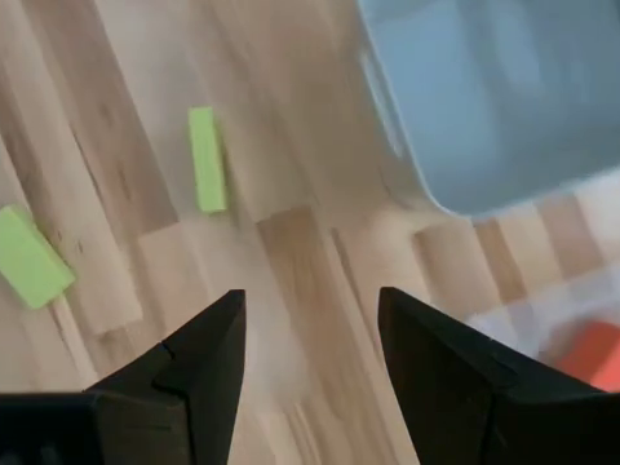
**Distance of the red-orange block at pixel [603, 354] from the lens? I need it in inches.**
I'd estimate 10.5 in.

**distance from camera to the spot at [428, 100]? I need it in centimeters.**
Looks like 28.3 cm.

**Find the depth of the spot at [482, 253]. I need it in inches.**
11.4 in, roughly.

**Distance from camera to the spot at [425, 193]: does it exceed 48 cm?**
No.

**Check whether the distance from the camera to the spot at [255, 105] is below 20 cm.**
No.

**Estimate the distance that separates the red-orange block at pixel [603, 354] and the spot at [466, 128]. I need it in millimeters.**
It comes to 162 mm.

